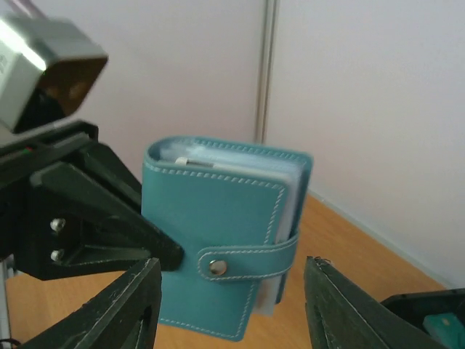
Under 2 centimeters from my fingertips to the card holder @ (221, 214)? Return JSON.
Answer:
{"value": false}
